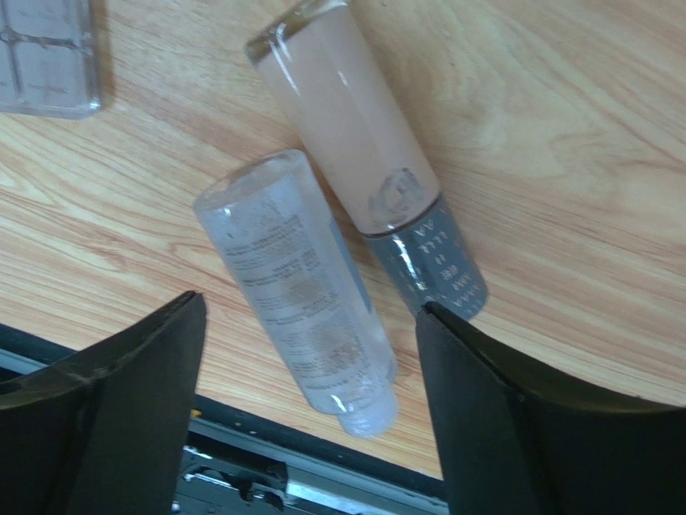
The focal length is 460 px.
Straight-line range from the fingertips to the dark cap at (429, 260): 0.042 metres.
